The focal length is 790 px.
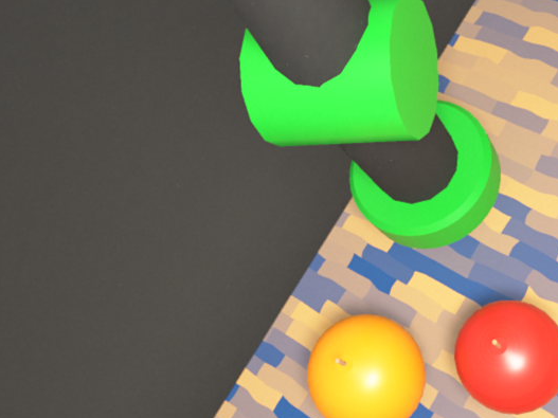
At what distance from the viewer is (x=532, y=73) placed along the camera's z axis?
0.527 meters

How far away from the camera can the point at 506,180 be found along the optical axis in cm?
50.8

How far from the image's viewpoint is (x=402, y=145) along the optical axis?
43.1 cm

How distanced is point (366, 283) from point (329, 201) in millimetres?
825

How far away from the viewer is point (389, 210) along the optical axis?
19.76 inches

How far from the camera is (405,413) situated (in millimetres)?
450

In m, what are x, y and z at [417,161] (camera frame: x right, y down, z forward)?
(0.080, -0.027, 0.450)

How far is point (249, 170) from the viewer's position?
4.782 feet

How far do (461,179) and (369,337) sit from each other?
0.382ft

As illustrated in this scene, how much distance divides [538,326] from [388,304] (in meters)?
0.121

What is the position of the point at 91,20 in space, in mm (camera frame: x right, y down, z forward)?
(-423, -427, 1819)

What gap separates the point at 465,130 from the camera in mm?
496

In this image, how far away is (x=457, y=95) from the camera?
548mm

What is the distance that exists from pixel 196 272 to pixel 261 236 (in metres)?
0.138

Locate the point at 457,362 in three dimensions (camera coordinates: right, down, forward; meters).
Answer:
(0.100, 0.086, 0.436)

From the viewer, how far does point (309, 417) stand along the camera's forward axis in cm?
51.6

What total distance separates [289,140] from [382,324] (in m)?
0.127
